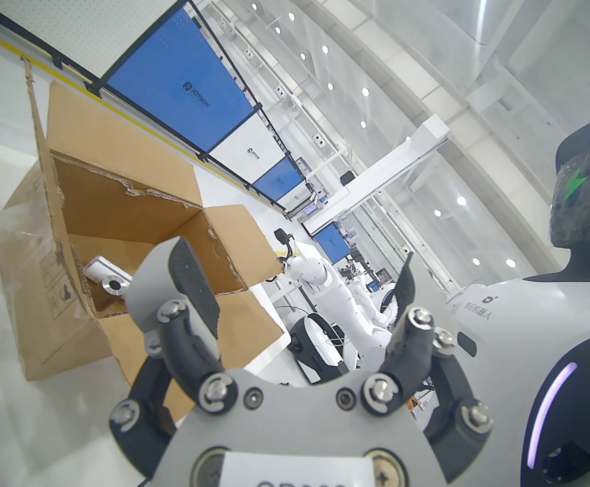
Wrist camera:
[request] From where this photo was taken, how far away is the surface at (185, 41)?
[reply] about 193.6 cm
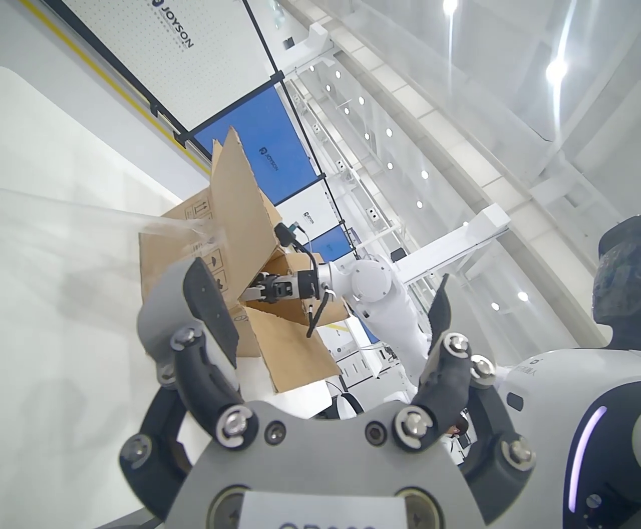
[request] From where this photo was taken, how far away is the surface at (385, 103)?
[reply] about 617.2 cm
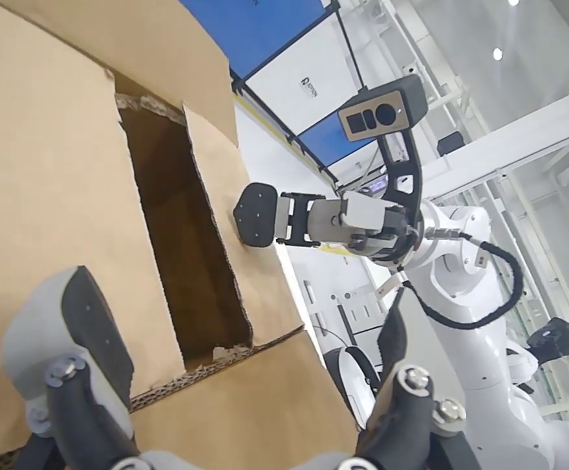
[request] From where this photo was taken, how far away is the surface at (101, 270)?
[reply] about 15.3 cm
